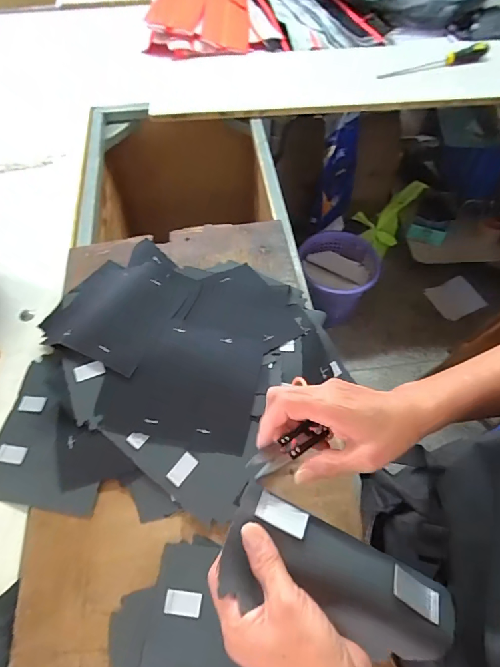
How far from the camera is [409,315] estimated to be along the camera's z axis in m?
1.556

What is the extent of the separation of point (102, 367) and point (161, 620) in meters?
0.294

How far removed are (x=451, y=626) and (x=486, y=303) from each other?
1.556 meters

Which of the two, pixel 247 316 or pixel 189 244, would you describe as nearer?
pixel 247 316

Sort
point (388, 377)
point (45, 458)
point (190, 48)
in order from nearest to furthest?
point (45, 458) → point (190, 48) → point (388, 377)

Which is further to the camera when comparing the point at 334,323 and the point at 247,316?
the point at 334,323

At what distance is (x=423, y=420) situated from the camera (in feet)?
0.940

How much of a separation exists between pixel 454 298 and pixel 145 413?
1.472m

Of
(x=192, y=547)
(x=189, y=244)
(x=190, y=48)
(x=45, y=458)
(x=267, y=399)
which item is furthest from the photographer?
(x=190, y=48)

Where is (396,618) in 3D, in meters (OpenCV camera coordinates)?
(0.100, 0.194, 0.262)

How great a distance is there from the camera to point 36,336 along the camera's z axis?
23.30 inches

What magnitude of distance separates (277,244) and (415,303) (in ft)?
3.551

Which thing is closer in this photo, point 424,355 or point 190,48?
point 190,48

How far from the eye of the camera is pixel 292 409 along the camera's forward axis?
27.6 cm

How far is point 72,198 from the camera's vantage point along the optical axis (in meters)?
0.774

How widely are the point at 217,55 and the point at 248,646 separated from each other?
136.5 cm

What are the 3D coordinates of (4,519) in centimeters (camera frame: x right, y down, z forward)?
(-30.6, 23.1, 45.9)

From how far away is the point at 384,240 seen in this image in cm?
154.8

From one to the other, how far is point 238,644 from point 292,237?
2.030 feet

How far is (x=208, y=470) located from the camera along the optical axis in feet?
1.489

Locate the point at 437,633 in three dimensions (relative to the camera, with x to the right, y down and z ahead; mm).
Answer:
(127, 203, 261)

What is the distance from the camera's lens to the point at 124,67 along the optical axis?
1.238 meters

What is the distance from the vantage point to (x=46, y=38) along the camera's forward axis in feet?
3.729
